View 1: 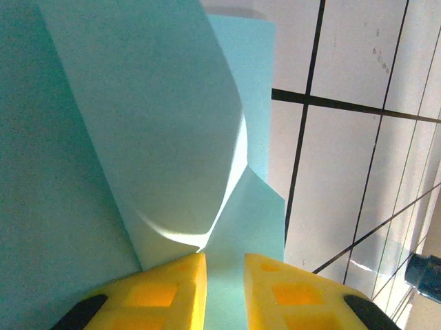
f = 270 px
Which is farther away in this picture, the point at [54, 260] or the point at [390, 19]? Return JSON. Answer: {"answer": "point at [390, 19]"}
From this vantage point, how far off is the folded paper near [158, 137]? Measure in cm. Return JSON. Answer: {"answer_cm": 6.9}
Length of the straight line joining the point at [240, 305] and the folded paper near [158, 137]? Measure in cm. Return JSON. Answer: {"answer_cm": 7.8}
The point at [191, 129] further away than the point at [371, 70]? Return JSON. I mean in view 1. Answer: {"answer": false}
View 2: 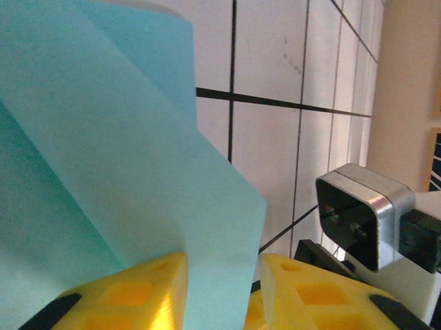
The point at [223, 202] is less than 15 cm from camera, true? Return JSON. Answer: {"answer": true}
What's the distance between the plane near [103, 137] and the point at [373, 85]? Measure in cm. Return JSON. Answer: {"answer_cm": 54.6}
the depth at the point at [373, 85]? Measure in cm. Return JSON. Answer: {"answer_cm": 50.0}
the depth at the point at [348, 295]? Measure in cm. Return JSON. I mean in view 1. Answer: {"answer_cm": 6.4}
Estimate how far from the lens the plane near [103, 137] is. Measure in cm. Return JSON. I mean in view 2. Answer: {"answer_cm": 8.0}
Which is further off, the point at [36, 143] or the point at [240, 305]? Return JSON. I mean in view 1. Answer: {"answer": "point at [240, 305]"}
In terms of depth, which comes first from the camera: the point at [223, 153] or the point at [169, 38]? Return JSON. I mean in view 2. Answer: {"answer": "point at [169, 38]"}
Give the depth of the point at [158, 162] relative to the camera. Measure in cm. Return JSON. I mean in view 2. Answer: {"answer_cm": 9.1}
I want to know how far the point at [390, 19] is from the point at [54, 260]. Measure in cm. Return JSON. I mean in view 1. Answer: {"answer_cm": 19.9}
